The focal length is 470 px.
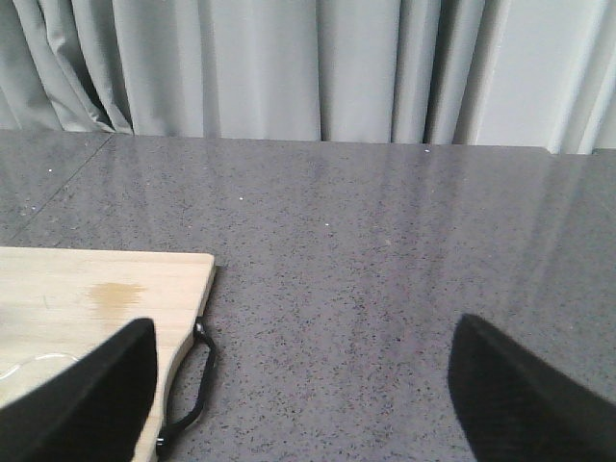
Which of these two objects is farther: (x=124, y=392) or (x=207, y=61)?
(x=207, y=61)

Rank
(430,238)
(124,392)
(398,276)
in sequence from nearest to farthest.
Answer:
(124,392)
(398,276)
(430,238)

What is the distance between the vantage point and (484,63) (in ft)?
2.251

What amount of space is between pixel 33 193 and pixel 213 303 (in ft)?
1.013

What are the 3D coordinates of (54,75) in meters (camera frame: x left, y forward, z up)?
(0.369, 0.682, 0.208)

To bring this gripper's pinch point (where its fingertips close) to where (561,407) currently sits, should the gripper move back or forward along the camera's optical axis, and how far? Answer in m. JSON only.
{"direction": "back", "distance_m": 0.041}

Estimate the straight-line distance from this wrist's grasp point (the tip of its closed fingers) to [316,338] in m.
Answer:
0.274

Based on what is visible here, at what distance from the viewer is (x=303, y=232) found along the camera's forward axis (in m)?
0.516

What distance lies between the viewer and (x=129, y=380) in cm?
9.9

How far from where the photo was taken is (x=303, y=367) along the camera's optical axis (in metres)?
0.358

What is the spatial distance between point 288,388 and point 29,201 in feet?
1.320

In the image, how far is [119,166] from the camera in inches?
25.07

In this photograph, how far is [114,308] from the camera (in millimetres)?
381

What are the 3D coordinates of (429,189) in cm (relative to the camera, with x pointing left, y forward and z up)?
(-15.3, 61.2, 4.1)

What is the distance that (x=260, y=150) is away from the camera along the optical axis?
69.9 centimetres

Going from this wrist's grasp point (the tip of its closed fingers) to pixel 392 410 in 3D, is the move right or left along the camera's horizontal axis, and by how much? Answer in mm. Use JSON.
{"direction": "right", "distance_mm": 55}

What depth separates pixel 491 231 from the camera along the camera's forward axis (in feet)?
1.740

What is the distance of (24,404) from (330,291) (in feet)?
1.197

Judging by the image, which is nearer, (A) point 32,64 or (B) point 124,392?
(B) point 124,392

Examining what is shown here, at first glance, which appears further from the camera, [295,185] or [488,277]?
[295,185]

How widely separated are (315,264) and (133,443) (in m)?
0.368

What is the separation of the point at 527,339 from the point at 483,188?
272mm

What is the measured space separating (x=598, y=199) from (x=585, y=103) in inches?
6.91

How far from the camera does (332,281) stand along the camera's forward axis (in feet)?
1.460

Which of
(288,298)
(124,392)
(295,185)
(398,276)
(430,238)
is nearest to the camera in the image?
(124,392)

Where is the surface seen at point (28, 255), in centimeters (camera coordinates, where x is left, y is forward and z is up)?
(26.0, 43.7, -3.2)

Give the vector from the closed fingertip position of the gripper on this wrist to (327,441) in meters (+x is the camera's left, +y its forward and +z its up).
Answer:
(-0.010, 0.190, -0.111)
